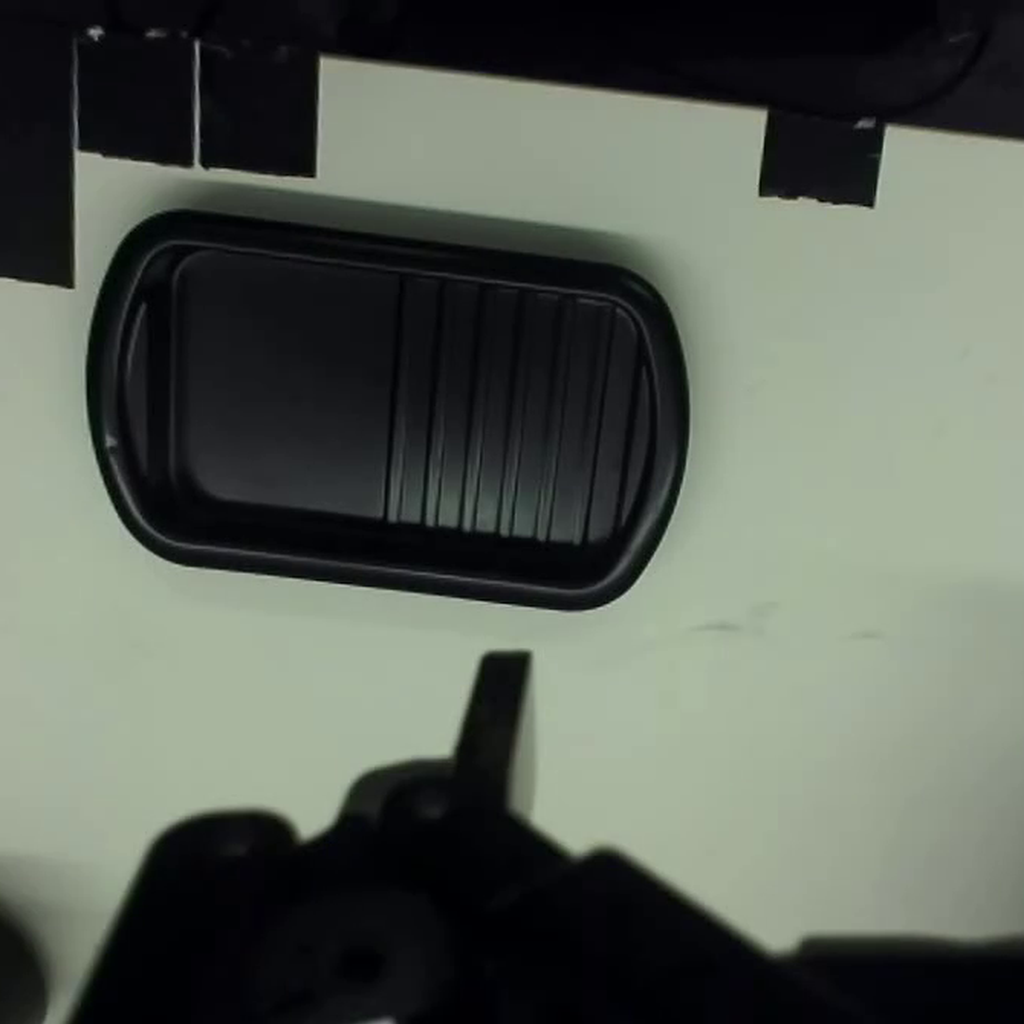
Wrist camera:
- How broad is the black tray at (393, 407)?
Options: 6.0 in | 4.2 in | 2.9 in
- 6.0 in
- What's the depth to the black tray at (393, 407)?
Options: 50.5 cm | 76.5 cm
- 50.5 cm
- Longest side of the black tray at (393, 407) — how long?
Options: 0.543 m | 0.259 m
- 0.259 m
